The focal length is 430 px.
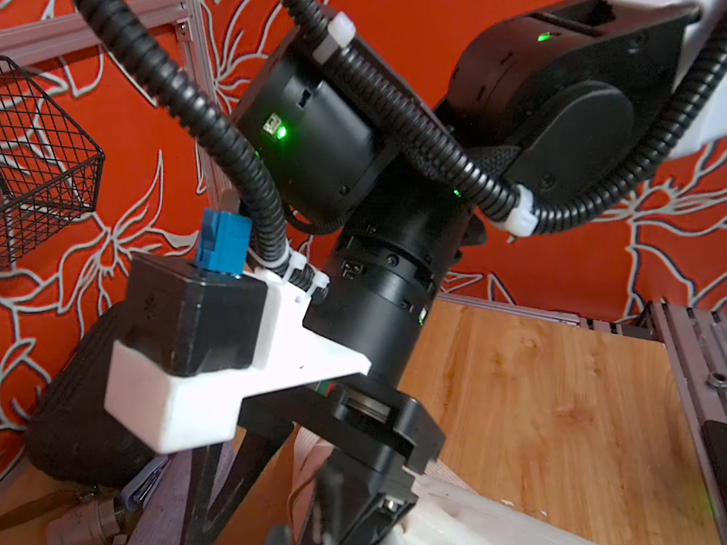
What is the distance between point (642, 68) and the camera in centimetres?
17.3

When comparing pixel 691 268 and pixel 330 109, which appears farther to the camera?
pixel 691 268

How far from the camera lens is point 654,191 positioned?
64.6 cm

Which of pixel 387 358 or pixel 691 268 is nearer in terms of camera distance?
pixel 387 358

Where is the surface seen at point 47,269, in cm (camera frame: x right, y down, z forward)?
(-39.8, -0.4, 48.6)

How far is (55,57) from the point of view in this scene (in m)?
0.46

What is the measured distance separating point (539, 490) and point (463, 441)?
84mm

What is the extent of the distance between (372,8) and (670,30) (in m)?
0.52

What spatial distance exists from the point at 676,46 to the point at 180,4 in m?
0.67

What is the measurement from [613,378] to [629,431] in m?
0.08

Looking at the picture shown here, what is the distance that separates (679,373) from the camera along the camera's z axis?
0.61m

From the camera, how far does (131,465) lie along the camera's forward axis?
0.42 metres

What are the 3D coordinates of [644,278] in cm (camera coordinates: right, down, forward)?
(40.4, 1.2, 71.1)

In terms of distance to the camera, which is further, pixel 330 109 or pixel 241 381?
pixel 330 109

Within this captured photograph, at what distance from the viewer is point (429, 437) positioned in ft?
0.59

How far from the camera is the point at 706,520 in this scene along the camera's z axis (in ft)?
1.51

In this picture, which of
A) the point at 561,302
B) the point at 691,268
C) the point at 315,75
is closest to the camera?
the point at 315,75

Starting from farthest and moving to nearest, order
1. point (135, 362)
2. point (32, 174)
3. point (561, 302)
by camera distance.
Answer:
point (561, 302) → point (32, 174) → point (135, 362)

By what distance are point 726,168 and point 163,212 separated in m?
0.78

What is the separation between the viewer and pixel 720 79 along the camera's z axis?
0.565ft

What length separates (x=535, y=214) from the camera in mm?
172

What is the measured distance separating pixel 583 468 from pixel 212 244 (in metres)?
0.52

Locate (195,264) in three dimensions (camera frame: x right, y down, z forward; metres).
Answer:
(-0.045, -0.002, 0.110)
